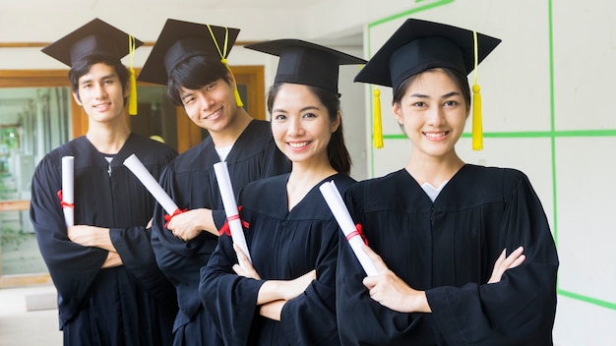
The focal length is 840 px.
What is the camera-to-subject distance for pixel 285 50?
2.45m

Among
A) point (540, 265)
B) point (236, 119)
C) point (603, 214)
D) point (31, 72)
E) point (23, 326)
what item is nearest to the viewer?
point (540, 265)

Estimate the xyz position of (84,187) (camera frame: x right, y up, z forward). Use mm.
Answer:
(-873, -56, 3264)

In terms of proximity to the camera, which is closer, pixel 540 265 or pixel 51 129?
pixel 540 265

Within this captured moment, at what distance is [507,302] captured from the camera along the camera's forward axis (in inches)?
70.3

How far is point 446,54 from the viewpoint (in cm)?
199

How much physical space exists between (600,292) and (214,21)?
5.32m

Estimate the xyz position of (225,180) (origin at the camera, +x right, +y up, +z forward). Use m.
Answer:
(-0.25, -0.02, 2.57)

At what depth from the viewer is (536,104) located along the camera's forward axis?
5.28m

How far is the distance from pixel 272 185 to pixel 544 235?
0.86 meters

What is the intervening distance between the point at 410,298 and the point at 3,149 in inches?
309

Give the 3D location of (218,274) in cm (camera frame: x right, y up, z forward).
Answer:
(-25, -29, 238)

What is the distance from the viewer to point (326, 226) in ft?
7.18

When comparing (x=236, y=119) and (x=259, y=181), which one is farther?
(x=236, y=119)

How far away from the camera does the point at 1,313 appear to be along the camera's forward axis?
292 inches

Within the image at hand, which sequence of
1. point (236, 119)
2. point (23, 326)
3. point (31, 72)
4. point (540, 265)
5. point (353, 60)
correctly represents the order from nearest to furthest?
point (540, 265), point (353, 60), point (236, 119), point (23, 326), point (31, 72)

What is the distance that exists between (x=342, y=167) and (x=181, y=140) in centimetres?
702

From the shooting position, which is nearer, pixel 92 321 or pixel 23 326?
pixel 92 321

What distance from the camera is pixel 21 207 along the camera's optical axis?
8898 millimetres

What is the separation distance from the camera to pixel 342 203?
200 centimetres

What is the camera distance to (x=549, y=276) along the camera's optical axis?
1.81 metres

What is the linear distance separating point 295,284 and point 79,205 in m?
1.41

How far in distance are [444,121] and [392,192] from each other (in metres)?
0.21
